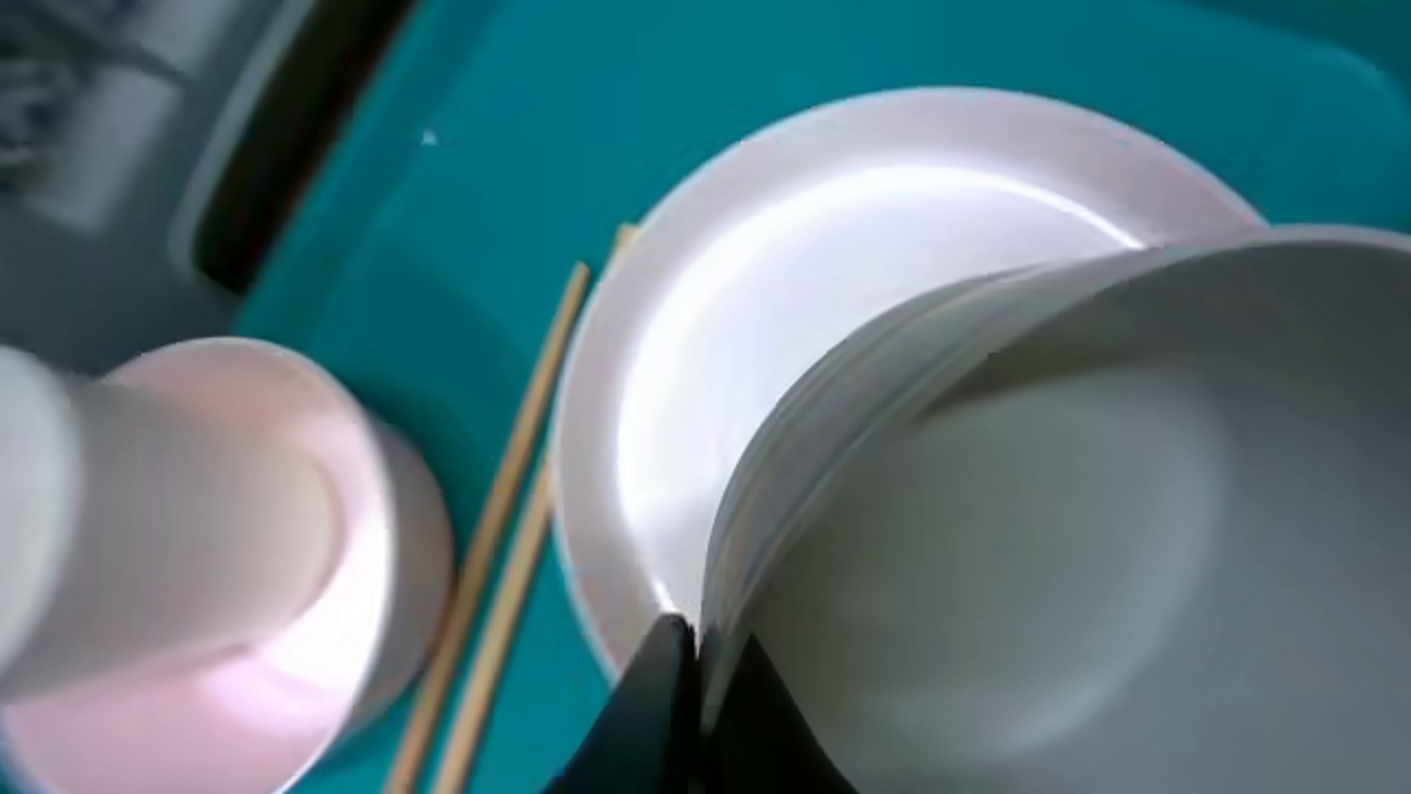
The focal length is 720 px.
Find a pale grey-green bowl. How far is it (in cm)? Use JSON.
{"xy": [1059, 550], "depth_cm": 11.1}
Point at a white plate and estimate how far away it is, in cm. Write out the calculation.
Location: (730, 378)
Opposite edges: (557, 494), (1095, 114)
Apparent size = √((1095 - 557)² + (494 - 114)²) = 659 px
Actual size ≈ 18.4 cm
Distance from the camera = focal length · actual size / apparent size = 720 · 18.4 / 659 = 20.1 cm
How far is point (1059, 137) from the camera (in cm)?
19.6
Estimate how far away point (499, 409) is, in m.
0.239
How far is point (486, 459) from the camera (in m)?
0.236
